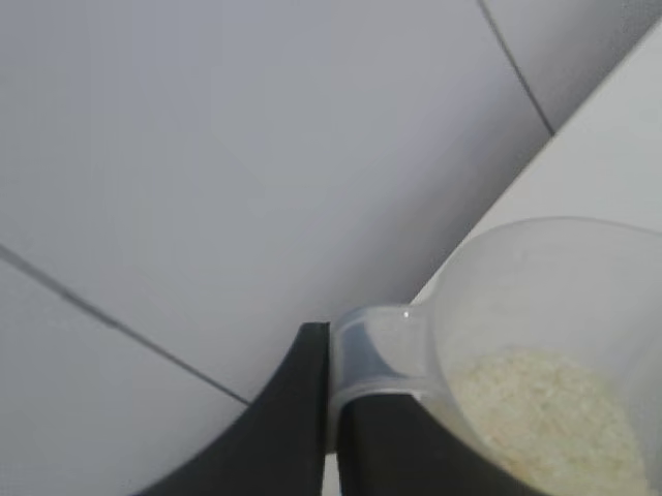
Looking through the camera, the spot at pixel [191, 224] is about 16.8 in away.
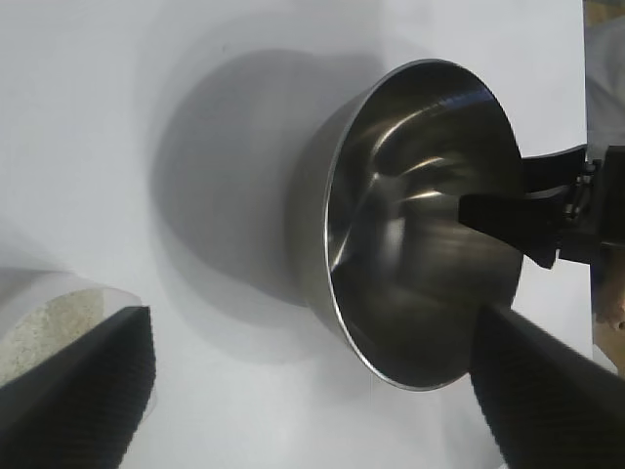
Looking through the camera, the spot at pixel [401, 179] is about 15.7 in away.
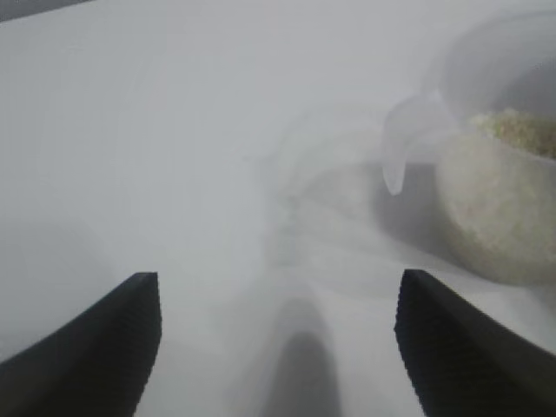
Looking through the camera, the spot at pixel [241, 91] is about 11.2 in away.
